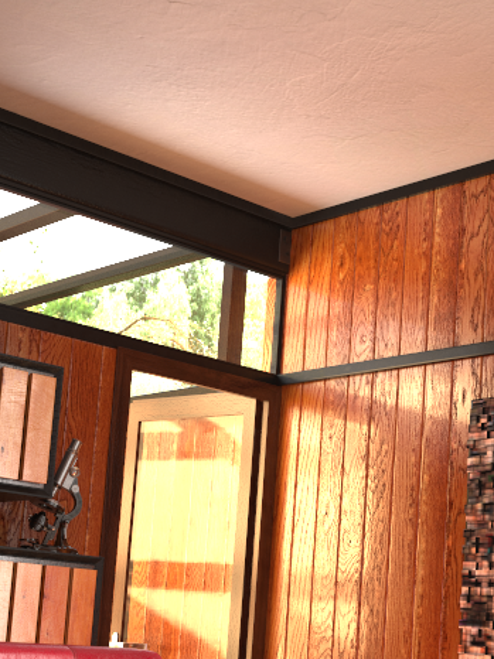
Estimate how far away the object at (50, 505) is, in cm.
375.4
